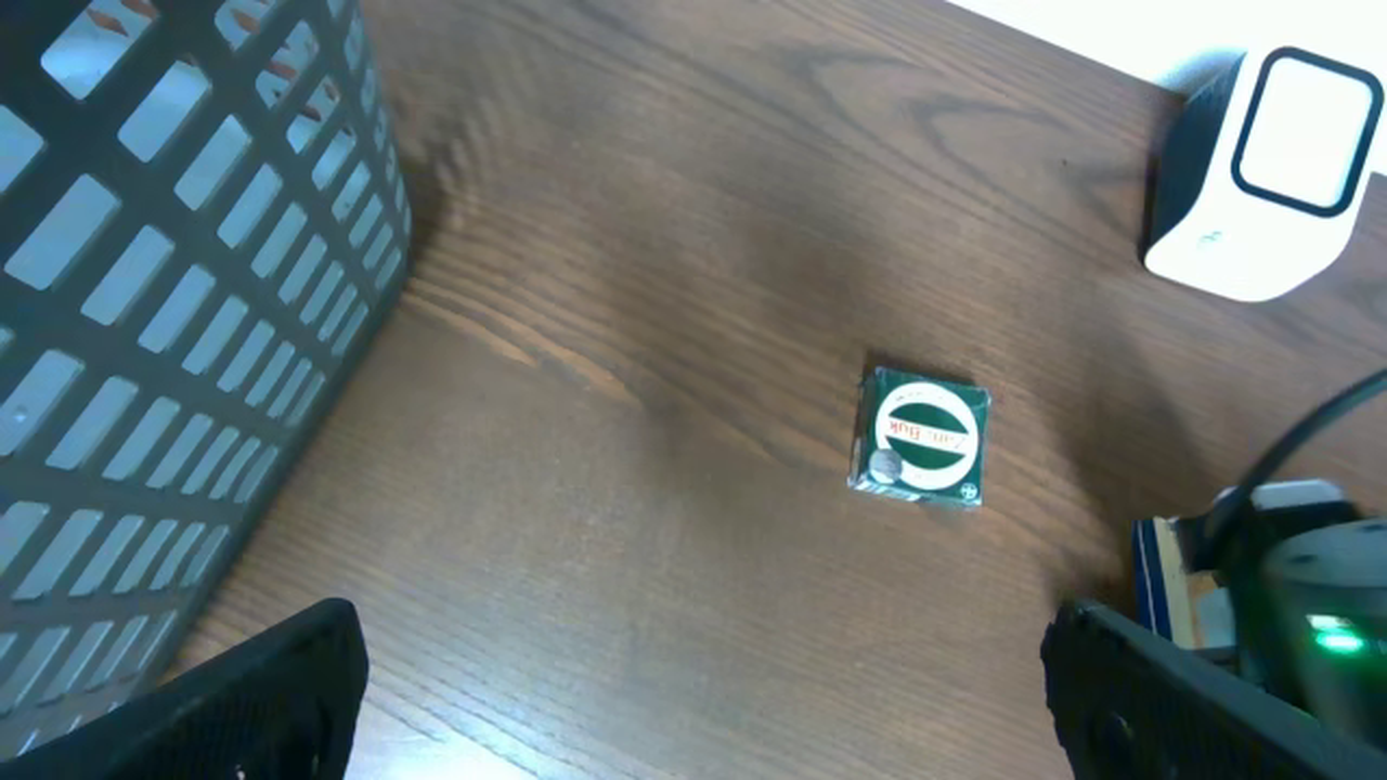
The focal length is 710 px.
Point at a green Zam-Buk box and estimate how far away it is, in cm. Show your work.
Pixel: (922, 414)
Edges: (857, 429), (982, 446)
Size in the image = √((982 − 857)² + (446 − 429)²) = 126 px
Physical size ≈ 6.5 cm
Depth = focal length × physical size / size in the image = 710 × 6.5 / 126 = 36.6 cm
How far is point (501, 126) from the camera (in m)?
0.418
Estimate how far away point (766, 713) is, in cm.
34.3
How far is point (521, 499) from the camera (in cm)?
35.8
